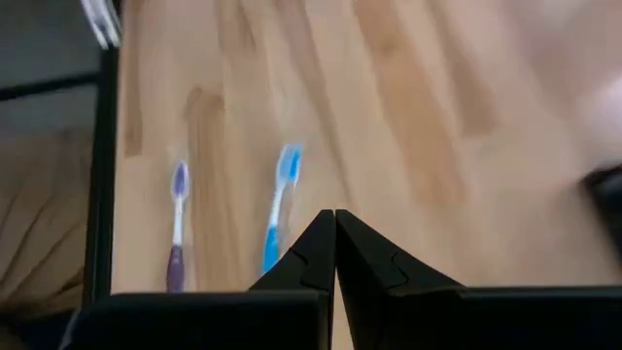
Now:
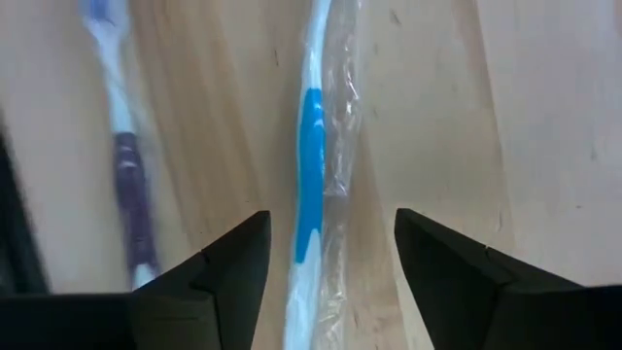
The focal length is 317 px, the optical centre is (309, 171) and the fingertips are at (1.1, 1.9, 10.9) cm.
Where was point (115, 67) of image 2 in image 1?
[179, 214]
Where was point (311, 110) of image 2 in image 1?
[271, 236]
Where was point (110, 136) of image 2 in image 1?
[169, 246]
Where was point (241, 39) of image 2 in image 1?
[241, 204]
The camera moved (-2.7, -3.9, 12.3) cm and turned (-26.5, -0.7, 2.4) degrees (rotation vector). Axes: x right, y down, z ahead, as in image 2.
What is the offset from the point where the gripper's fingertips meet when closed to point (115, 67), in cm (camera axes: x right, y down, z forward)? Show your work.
Match in image 1: (179, 214)
Lens distortion: small
With the camera's turn undone = (179, 214) rotated by (26.5, 0.7, -2.4) degrees = (177, 69)
Shift in x = 177 - 115 = 62 px
Pixels from centre = 177 - 309 = -132 px
Depth = (focal length * move right - pixels from centre * move ahead) / shift = (317 * (-2.7) - (-132) * 12.3) / 62 = (-855.9 - (-1623.6)) / 62 = 767.7 / 62 = 12.4 cm
Right of the camera = (x - centre x) * depth / focal length = (115 - 309) * 12.4 / 317 = -7.6 cm
Down from the camera = (y - centre y) * depth / focal length = (67 - 171) * 12.4 / 317 = -4.1 cm
Offset = (right, down, depth) - fingertips = (-7.6, -4.1, 12.4) - (1.1, 1.9, 10.9) = (-8.7, -6.0, 1.5) cm
Between the fingers? no
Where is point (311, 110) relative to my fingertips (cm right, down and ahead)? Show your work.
Match in image 1: (271, 236)
Lens distortion: small
With the camera's turn undone = (271, 236) rotated by (26.5, 0.7, -2.4) degrees = (274, 88)
Shift in x = 274 - 311 = -37 px
Pixels from centre = 274 - 309 = -35 px
Depth = (focal length * move right - pixels from centre * move ahead) / shift = (317 * (-2.7) - (-35) * 12.3) / (-37) = (-855.9 - (-430.5)) / (-37) = -425.4 / (-37) = 11.5 cm
Right of the camera = (x - centre x) * depth / focal length = (311 - 309) * 11.5 / 317 = 0.1 cm
Down from the camera = (y - centre y) * depth / focal length = (110 - 171) * 11.5 / 317 = -2.2 cm
Offset = (right, down, depth) - fingertips = (0.1, -2.2, 11.5) - (1.1, 1.9, 10.9) = (-1.0, -4.1, 0.6) cm
Between the fingers? no
